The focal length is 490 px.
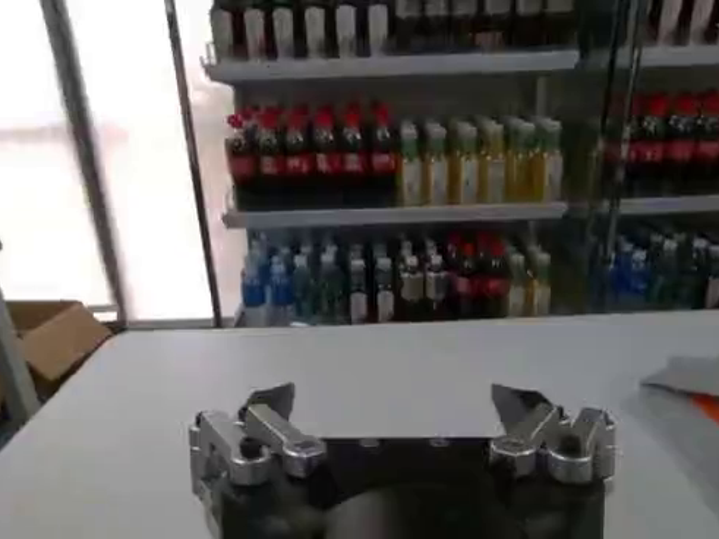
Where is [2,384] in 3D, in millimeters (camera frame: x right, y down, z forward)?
(-714, 230, 964)

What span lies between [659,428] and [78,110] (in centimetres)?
201.3

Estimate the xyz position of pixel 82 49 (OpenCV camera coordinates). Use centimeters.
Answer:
(-97.8, -77.8, 171.7)

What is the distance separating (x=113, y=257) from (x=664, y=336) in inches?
77.48

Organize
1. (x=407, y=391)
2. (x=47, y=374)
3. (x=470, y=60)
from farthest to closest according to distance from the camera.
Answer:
(x=47, y=374) > (x=470, y=60) > (x=407, y=391)

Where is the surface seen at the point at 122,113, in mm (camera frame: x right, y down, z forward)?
(-873, -573, 1788)

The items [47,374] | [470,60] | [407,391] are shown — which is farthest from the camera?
[47,374]

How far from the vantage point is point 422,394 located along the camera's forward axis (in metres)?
0.41

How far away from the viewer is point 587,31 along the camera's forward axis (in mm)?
1102

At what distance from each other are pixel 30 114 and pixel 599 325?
6.793ft

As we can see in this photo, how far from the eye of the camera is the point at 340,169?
121.2cm

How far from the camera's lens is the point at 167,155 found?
1834mm

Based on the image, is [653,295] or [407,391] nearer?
[407,391]

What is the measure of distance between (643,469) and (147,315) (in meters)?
2.06

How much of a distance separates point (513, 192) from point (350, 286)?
0.49m

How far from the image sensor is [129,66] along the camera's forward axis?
5.668 ft

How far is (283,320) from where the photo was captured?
133.5 centimetres

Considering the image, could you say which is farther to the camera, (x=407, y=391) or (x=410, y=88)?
(x=410, y=88)

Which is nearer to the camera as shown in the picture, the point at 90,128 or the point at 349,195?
the point at 349,195

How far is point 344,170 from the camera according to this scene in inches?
47.72

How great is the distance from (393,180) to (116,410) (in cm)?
95.7

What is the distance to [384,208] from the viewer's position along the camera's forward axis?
121.6 centimetres

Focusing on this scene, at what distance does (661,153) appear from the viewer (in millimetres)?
1216
